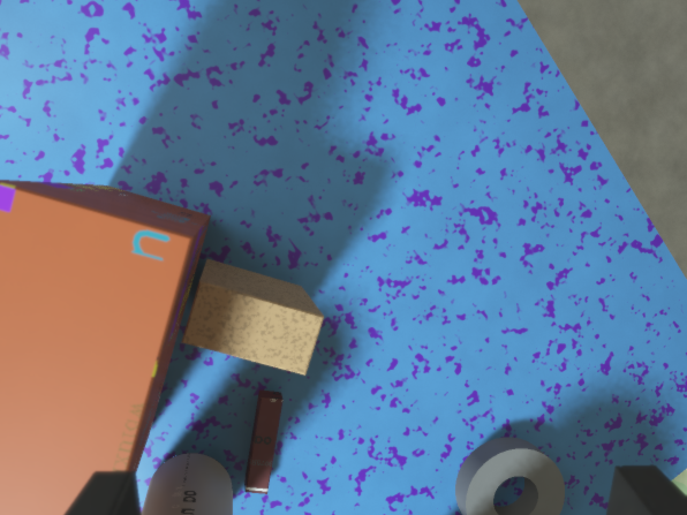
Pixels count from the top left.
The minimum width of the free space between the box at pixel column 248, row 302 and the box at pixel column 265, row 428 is 4.0 centimetres.
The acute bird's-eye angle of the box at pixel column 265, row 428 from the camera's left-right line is 80 degrees.
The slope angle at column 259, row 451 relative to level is 1 degree.
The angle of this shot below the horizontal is 78 degrees.
